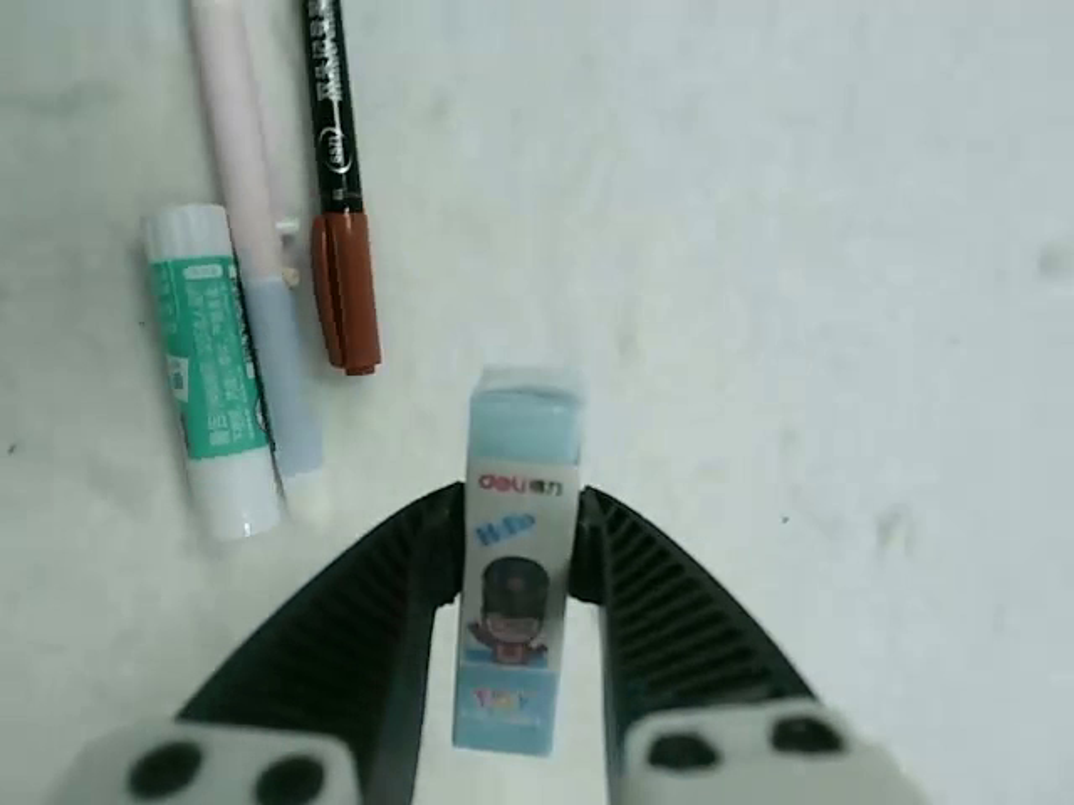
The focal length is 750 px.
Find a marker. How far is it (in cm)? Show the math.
Pixel: (265, 277)
Opposite edges: (236, 251), (279, 243)
Size in pixels = √((279 − 236)² + (251 − 243)²) = 44 px
Actual size ≈ 1.1 cm
Depth = focal length × actual size / size in pixels = 750 × 1.1 / 44 = 18.8 cm
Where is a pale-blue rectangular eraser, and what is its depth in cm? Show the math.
Pixel: (524, 453)
Opposite edges: (467, 557), (568, 563)
Size in pixels = √((568 − 467)² + (563 − 557)²) = 101 px
Actual size ≈ 1.7 cm
Depth = focal length × actual size / size in pixels = 750 × 1.7 / 101 = 12.6 cm
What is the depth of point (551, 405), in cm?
12.3
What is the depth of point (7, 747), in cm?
22.7
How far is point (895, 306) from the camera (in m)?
0.26
